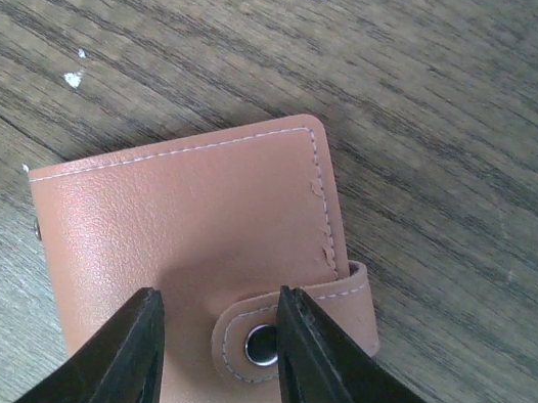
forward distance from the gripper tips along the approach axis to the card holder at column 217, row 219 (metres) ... 0.010
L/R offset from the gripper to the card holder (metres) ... left 0.001
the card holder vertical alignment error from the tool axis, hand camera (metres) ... up 0.020
